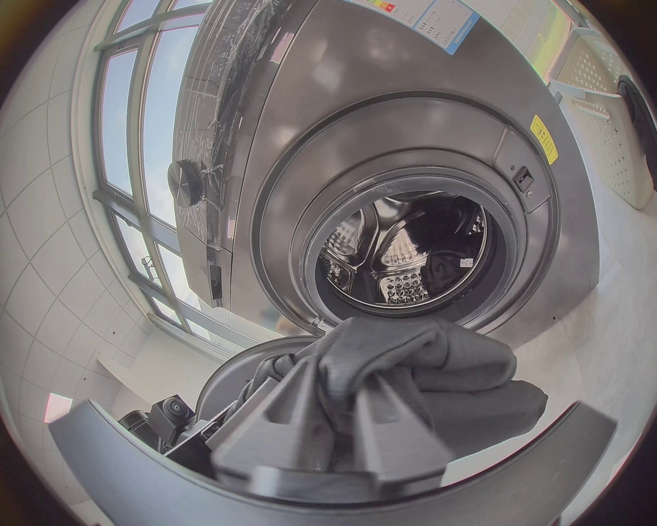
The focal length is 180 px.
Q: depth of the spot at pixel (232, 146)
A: about 14.0 centimetres
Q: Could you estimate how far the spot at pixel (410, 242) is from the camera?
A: about 51.8 centimetres
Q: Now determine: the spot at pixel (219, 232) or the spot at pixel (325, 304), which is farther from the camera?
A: the spot at pixel (325, 304)
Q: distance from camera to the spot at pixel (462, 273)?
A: about 33.9 centimetres
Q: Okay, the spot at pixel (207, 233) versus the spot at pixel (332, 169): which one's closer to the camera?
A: the spot at pixel (332, 169)
